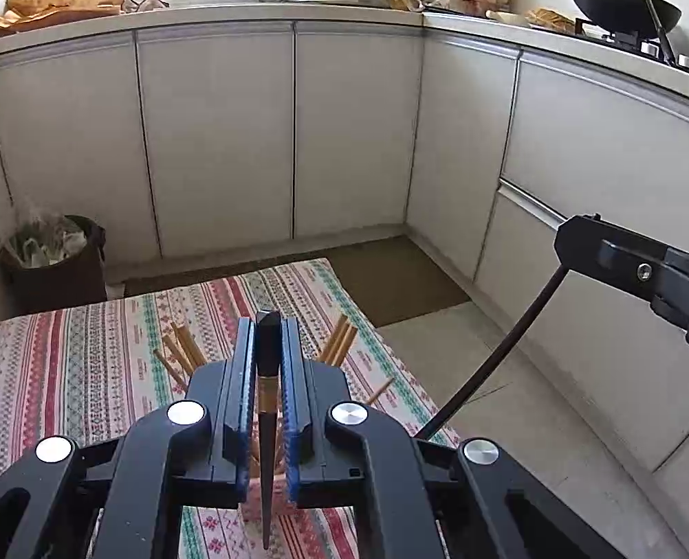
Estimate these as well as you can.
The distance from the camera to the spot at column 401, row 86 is one hundred sixteen centimetres.
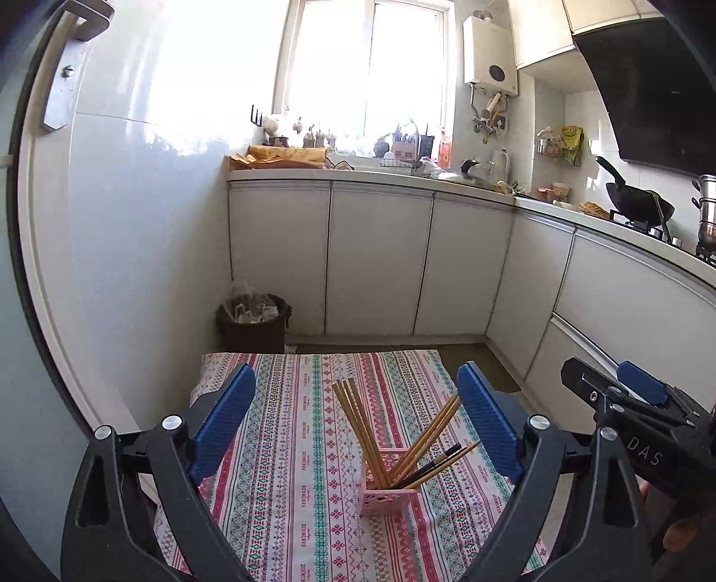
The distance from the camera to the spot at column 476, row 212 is one hundred six centimetres.
